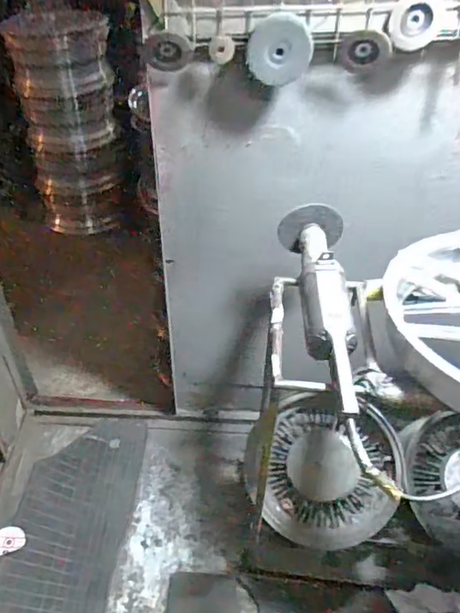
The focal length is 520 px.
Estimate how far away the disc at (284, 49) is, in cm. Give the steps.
Opposite edges: (279, 11), (279, 86)
Physical size ≈ 14.1 cm
Size in pixels = 86 - 11 = 75 px
Depth = focal length · physical size / size in pixels = 520 · 14.1 / 75 = 97.8 cm
